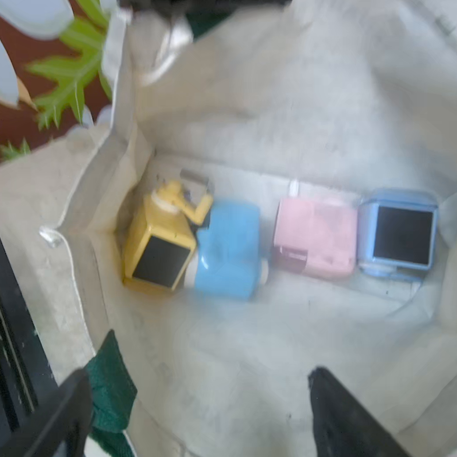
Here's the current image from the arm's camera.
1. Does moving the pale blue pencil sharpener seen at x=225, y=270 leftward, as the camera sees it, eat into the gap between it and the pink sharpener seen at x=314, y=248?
no
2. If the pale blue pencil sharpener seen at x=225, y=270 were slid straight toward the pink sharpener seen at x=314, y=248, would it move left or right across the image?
right
